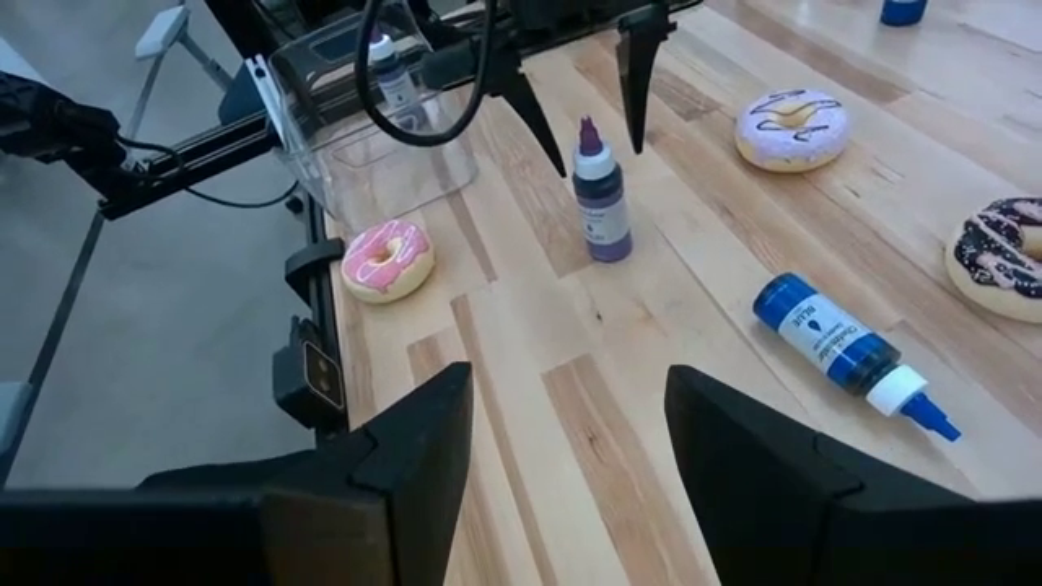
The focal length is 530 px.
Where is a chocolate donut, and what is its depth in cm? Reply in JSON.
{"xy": [993, 267], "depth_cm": 29.9}
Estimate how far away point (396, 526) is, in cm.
6.1
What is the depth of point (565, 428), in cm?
33.9
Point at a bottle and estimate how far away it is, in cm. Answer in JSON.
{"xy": [855, 357], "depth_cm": 28.5}
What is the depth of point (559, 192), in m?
0.483
